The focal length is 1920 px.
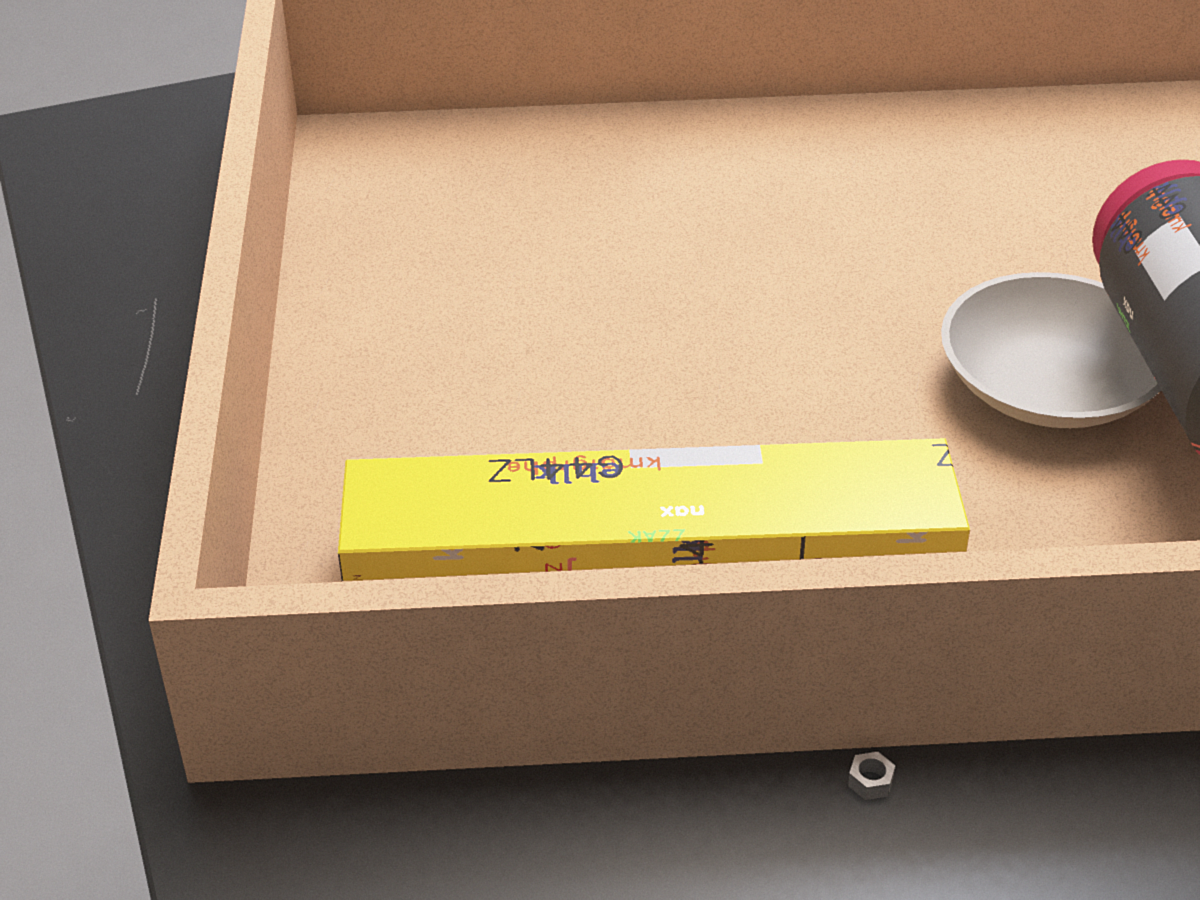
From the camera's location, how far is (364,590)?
566 millimetres

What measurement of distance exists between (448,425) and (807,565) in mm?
203

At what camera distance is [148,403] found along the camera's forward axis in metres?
0.746

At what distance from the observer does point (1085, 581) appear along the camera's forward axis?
1.869ft

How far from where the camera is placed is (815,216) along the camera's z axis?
2.723 ft

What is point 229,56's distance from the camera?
7.725ft

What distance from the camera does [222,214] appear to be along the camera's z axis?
2.329 ft

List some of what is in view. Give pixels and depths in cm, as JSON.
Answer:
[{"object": "nut", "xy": [874, 766], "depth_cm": 60.6}]

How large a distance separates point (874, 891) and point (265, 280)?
0.344 metres

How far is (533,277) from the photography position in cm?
79.9

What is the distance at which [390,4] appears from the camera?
2.817 feet

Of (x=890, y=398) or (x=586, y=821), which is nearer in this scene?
(x=586, y=821)

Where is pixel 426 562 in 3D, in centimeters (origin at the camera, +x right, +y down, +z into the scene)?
(-5.7, 3.7, 63.2)

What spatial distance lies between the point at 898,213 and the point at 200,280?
300 millimetres

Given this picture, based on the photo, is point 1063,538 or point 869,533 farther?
point 1063,538

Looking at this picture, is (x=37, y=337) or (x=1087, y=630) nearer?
(x=1087, y=630)

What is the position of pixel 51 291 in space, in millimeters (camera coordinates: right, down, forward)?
(-229, -66, 800)

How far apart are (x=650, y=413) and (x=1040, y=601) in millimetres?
204
